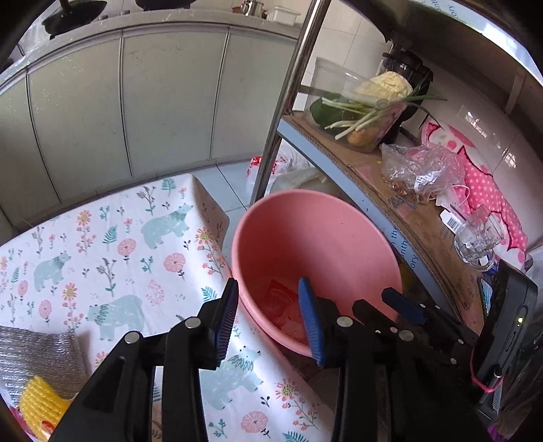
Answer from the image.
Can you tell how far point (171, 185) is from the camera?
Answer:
24.1 centimeters
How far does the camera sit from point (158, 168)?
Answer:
85.3 centimeters
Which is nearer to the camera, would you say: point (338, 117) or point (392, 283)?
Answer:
point (392, 283)
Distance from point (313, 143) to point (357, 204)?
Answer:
14.6 centimeters
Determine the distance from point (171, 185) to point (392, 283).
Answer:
32.0 centimeters
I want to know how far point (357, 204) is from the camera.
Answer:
35.4 centimeters
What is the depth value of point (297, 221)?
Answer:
31.9 centimeters
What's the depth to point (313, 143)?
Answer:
38.0 centimeters
